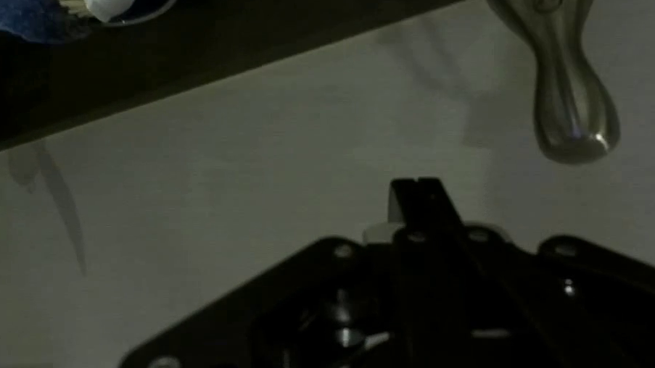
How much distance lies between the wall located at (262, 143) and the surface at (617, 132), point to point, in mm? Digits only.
274
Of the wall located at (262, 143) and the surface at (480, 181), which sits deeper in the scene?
wall located at (262, 143)
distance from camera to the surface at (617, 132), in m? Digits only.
0.180
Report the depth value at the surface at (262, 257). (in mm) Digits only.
397
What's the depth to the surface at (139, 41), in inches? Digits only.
17.8
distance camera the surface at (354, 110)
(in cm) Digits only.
38.0
